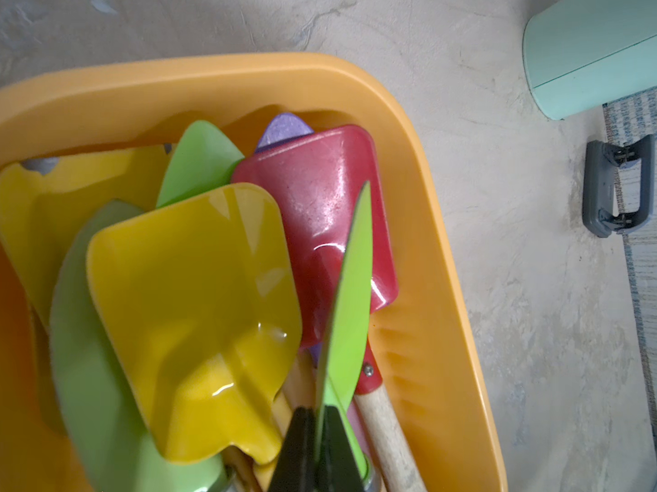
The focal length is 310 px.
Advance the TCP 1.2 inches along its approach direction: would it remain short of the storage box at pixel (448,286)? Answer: Yes.
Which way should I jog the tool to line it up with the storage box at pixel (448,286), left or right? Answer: Right.
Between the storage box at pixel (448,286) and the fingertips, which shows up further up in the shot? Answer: The storage box at pixel (448,286).
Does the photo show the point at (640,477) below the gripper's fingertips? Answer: Yes.
